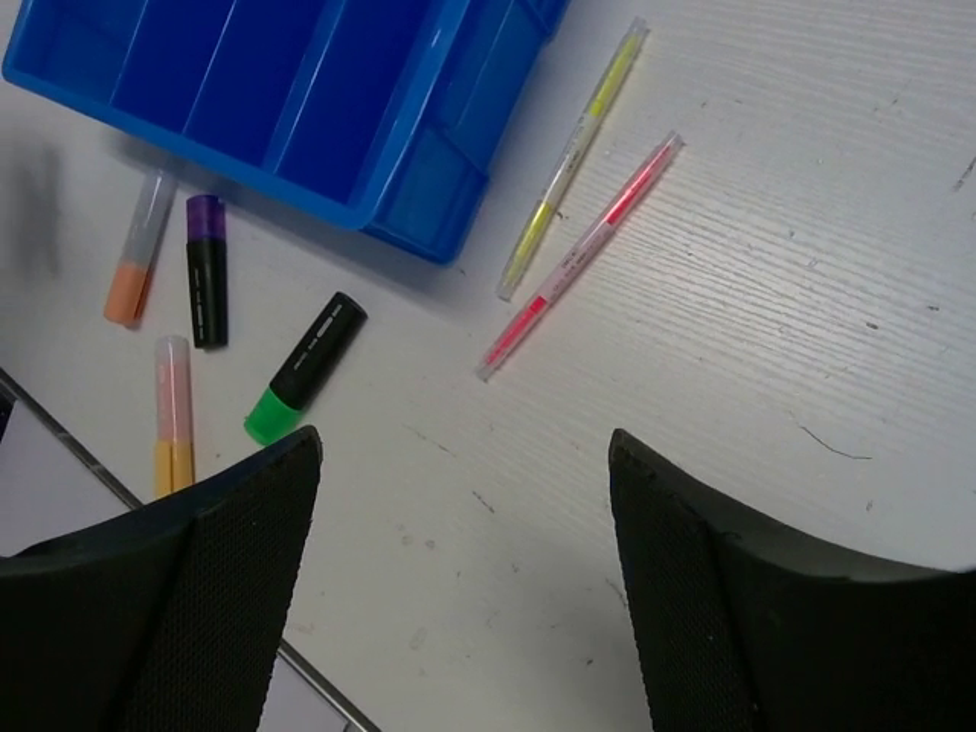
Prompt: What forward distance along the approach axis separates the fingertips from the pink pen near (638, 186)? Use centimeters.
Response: About 17.0 cm

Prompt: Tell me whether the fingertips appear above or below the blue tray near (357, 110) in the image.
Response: Below

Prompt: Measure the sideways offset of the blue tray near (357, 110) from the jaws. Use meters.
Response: Left by 0.070 m

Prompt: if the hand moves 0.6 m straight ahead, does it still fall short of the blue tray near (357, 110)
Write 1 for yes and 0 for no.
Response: 0

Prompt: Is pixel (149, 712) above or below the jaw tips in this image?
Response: Below

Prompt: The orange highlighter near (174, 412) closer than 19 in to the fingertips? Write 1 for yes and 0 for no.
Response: 1

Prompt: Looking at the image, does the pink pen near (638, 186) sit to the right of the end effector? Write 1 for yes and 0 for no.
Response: 1

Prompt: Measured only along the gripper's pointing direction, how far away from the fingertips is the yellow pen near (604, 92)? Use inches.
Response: About 8.5 in

